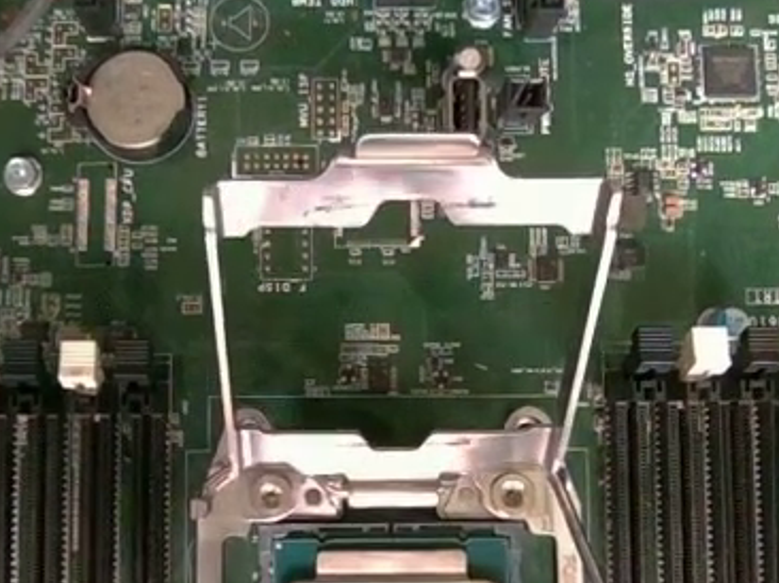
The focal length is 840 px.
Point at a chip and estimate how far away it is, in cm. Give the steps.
Pixel: (728, 67)
Endpoints: (701, 72), (756, 72)
Size in pixels = 756 − 701 = 55 px
Actual size ≈ 1.2 cm
Depth = focal length × actual size ÷ size in pixels = 840 × 1.2 ÷ 55 = 18.3 cm
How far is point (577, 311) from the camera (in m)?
0.171
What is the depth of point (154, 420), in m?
0.165
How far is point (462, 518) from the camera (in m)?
0.164
